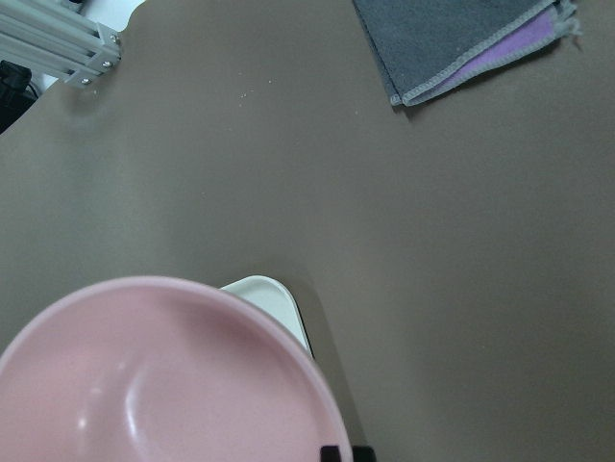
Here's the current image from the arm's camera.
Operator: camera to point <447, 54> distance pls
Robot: Approx. 29.9 cm
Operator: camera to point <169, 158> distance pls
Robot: Approx. 41.9 cm
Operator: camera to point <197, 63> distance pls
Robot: Approx. 40.6 cm
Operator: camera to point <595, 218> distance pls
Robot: Approx. 26.8 cm
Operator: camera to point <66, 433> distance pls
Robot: Approx. 18.2 cm
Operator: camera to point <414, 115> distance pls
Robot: Approx. 31.8 cm
